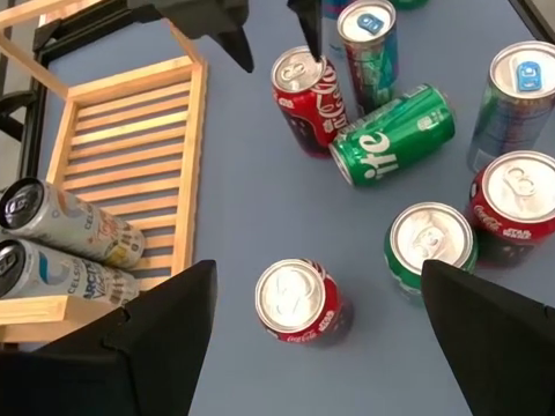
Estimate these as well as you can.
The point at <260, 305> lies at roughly 28.2 centimeters from the camera.
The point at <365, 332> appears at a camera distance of 36.8 centimeters.
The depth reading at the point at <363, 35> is 32.8 centimeters.
